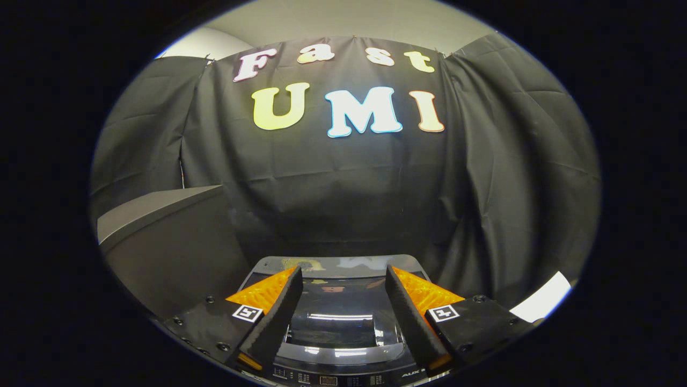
camera range to the spot at pixel (230, 115) (mm) = 584
direct distance the spot at pixel (403, 107)–the spot at pixel (376, 124) (mm) = 159
estimated 3D distance, the black cloth wall seen at (343, 188) to the spot at pixel (472, 174) (mm) = 495
the black cloth wall seen at (343, 188) z-depth (mm) = 659
the spot at pixel (301, 143) depth (mm) = 635
